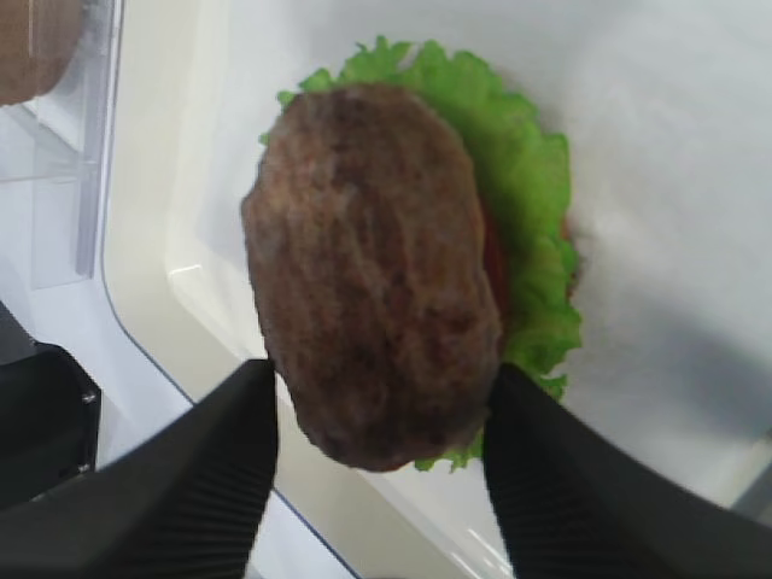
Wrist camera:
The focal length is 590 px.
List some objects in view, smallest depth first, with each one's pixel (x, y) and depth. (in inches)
white tray: [665, 112]; 5.1 in
red tomato slice: [495, 261]; 5.2 in
green lettuce leaf: [522, 171]; 5.2 in
clear plastic container: [56, 80]; 10.7 in

